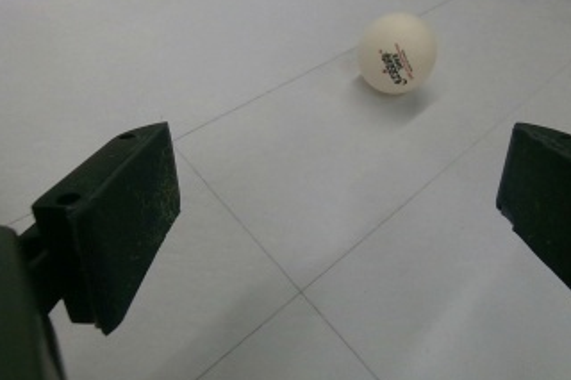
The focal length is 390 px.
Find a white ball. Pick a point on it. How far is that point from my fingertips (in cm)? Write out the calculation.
Where the fingertips would meet: pixel (330, 159), depth: about 10.8 cm
White ball: pixel (397, 52), depth: about 18.1 cm
Ahead = object depth - fingertip depth = 18.1 - 10.8 = 7.3 cm
Right of the fingertips: about 3.4 cm
Down from the fingertips: about -5.3 cm
Total distance = sqrt(ahead^2 + right^2 + down^2) = sqrt(7.3^2 + 3.4^2 + (-5.3)^2) = 9.6 cm
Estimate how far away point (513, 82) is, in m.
0.228
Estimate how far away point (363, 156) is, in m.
0.183
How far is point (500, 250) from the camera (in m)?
0.158
